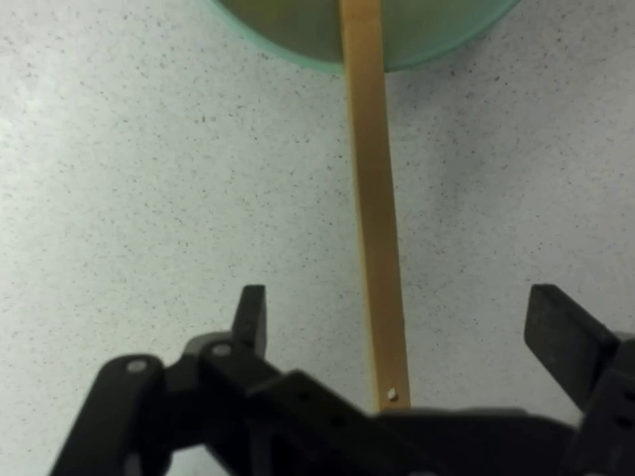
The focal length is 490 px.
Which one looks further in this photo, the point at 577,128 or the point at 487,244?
the point at 487,244

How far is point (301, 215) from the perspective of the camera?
0.318 meters

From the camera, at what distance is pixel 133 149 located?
11.15 inches

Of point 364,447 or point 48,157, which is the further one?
point 48,157

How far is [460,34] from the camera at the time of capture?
0.202 meters

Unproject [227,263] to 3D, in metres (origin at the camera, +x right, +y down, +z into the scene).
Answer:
(-0.061, 0.017, 0.326)

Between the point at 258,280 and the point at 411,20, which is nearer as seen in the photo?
the point at 411,20

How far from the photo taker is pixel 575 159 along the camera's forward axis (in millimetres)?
330

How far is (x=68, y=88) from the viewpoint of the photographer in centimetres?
26.4

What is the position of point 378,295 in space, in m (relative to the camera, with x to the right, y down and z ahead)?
(0.023, 0.022, 0.184)

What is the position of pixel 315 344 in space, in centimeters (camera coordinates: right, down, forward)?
(-0.2, 8.1, 36.8)

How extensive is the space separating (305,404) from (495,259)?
0.982 ft

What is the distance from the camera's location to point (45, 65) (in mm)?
257

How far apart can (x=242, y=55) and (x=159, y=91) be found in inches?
2.01

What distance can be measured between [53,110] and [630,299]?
43.4 centimetres

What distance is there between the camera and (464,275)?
360 millimetres

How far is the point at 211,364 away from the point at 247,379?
0.036ft

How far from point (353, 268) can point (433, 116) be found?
0.376ft

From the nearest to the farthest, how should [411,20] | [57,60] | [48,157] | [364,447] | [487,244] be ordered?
1. [364,447]
2. [411,20]
3. [57,60]
4. [48,157]
5. [487,244]

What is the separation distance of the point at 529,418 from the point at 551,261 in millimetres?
300

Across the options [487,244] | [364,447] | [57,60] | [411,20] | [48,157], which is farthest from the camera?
[487,244]

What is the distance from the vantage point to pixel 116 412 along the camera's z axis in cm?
9.2

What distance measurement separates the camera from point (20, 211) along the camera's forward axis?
0.953 ft
